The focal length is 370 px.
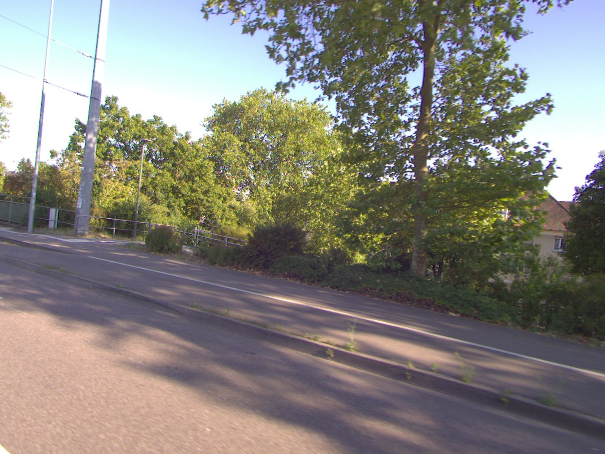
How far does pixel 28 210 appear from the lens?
56.1 feet

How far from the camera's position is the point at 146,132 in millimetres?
25793

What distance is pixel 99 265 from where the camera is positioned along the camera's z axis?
9321mm

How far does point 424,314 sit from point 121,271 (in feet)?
22.5

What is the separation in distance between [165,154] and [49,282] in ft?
65.7

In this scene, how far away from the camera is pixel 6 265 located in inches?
336

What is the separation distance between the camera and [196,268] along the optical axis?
10.4 metres

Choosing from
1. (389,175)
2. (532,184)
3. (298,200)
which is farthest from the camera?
(298,200)

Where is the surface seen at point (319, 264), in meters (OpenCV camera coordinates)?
(0.46, 0.99, 10.18)

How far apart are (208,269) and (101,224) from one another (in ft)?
33.9

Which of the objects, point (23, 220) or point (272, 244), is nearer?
point (272, 244)

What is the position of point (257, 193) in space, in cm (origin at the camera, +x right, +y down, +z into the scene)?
(-433, -304, 3562)

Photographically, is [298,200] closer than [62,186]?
No

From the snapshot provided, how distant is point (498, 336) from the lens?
630cm

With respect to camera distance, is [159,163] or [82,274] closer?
[82,274]

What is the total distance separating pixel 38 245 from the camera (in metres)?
11.8

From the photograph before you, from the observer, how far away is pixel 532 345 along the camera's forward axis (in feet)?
19.7

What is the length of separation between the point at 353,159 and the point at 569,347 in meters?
6.19

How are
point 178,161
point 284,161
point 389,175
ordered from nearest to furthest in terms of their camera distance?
point 389,175, point 178,161, point 284,161

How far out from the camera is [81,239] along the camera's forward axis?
14774 mm

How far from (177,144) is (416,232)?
900 inches

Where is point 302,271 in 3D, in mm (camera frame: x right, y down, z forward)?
(-8, 1138, 9853)

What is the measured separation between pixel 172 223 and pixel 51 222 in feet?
18.5
